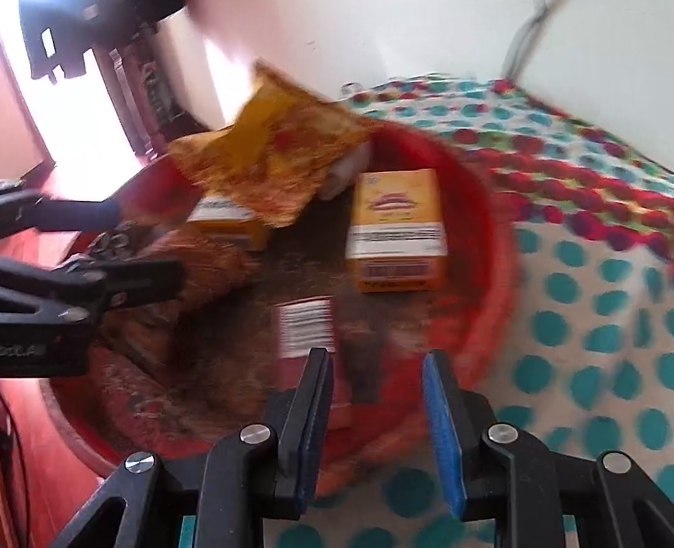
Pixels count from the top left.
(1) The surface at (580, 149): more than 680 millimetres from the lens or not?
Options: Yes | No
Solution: No
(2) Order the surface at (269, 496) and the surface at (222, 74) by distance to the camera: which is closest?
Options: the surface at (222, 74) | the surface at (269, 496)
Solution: the surface at (269, 496)
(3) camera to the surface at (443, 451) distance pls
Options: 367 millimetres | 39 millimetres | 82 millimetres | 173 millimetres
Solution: 82 millimetres
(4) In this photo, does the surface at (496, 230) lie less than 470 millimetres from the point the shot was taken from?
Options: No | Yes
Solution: Yes
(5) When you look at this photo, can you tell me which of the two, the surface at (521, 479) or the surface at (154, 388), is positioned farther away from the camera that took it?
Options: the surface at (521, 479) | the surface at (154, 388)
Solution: the surface at (154, 388)
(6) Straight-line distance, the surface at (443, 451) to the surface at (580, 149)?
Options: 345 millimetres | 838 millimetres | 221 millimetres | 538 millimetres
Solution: 345 millimetres
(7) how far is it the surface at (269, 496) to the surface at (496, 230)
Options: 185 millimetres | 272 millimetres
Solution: 185 millimetres
